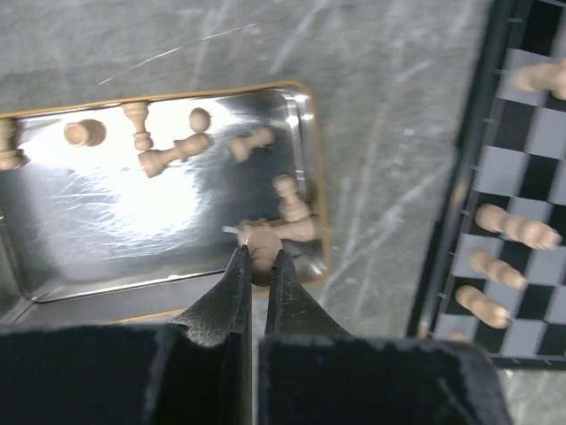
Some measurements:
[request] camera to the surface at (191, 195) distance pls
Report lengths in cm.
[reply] Close to 24.6 cm.
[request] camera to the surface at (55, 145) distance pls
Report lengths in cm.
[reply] Close to 22.6 cm.
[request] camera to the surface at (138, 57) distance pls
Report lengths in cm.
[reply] Close to 22.4 cm.
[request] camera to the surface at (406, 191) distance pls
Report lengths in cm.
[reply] Close to 27.3 cm.
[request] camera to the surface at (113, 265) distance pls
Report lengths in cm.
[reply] Close to 24.7 cm.
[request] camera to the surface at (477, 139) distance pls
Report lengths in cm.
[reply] Close to 25.6 cm.
